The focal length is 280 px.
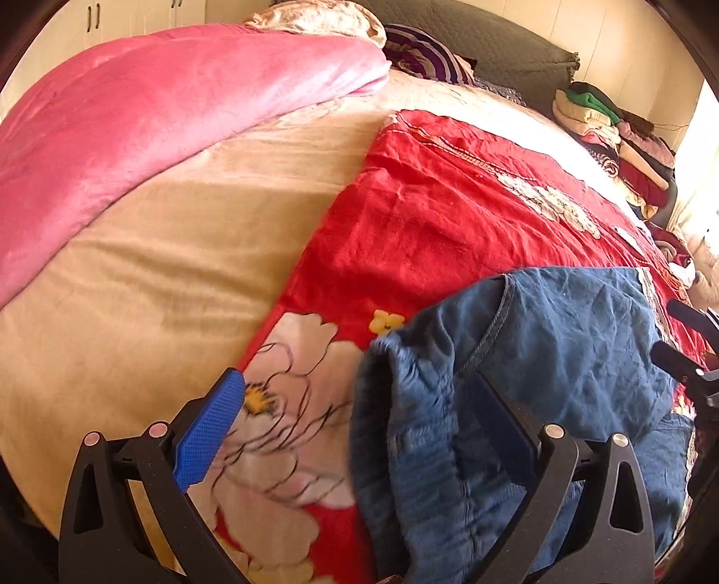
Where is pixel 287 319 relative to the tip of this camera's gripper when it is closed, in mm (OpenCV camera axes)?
(-43, -20, 38)

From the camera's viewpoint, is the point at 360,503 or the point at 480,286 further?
the point at 480,286

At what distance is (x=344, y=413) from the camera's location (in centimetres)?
12.6

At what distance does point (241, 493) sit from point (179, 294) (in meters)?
0.14

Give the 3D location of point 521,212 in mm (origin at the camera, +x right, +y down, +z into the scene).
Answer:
(181, -92, 254)

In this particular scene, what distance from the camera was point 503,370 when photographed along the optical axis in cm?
13.4

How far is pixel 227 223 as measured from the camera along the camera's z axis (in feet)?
0.69

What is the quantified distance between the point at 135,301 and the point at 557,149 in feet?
3.42

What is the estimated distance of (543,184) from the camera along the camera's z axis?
361 mm

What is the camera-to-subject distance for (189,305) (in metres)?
0.17

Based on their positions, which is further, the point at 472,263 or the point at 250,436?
the point at 472,263

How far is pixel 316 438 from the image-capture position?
0.12m

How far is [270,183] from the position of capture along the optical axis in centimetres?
24.5

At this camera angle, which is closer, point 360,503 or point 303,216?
point 360,503

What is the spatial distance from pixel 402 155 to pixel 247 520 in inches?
13.63

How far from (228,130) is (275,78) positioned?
11.7 centimetres

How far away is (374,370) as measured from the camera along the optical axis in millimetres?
117

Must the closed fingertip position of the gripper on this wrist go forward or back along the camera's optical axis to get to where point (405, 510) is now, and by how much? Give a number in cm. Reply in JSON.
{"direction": "back", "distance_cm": 3.9}

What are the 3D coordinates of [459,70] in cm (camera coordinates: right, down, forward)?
(51.3, -113.0, 96.1)

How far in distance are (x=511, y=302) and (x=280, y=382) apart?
0.476ft

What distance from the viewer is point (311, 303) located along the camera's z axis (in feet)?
0.57

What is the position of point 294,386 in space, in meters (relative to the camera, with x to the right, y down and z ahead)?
(-0.032, 0.046, 0.135)

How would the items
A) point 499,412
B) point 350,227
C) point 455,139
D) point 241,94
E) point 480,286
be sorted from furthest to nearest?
point 455,139 → point 241,94 → point 350,227 → point 480,286 → point 499,412

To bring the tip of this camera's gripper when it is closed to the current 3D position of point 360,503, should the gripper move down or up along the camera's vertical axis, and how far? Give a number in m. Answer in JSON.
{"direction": "down", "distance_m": 0.058}

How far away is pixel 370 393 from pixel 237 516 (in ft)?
0.30

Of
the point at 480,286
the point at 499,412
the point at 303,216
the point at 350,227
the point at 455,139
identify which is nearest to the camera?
the point at 499,412

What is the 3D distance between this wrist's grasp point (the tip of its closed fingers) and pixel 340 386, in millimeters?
15
